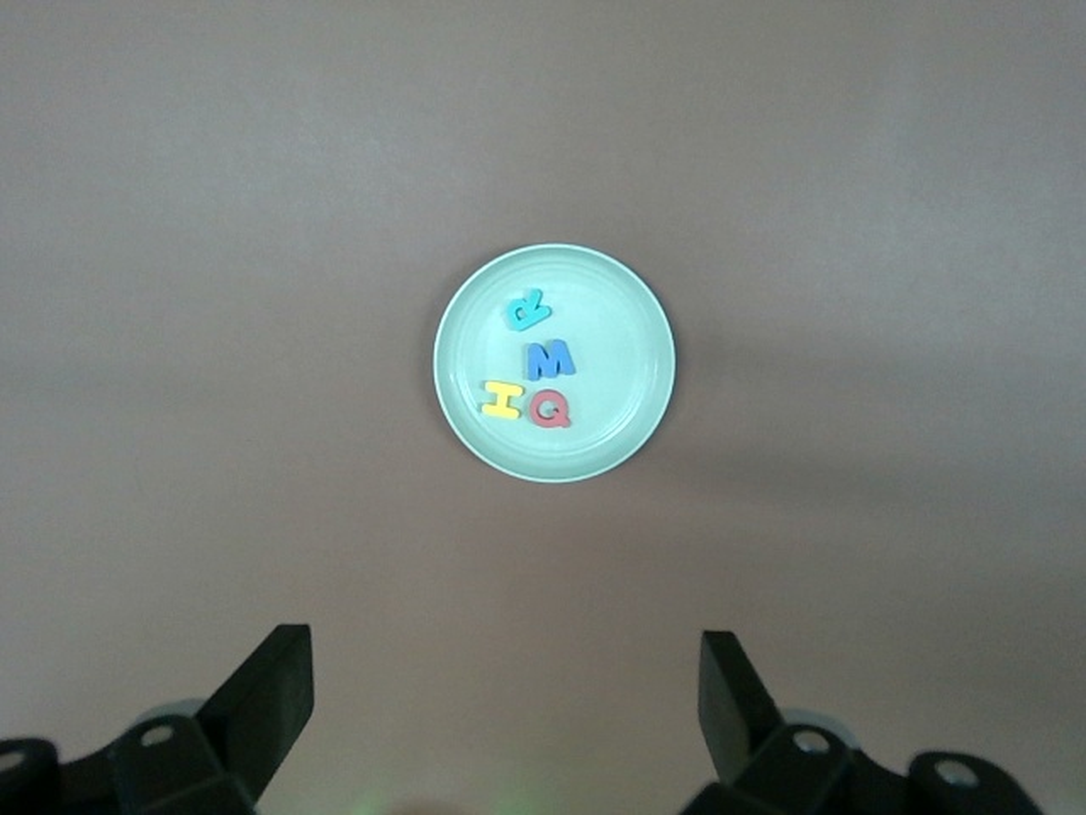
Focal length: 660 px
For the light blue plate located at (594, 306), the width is 19.9 cm.
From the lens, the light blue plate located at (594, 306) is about 55.5 cm away.
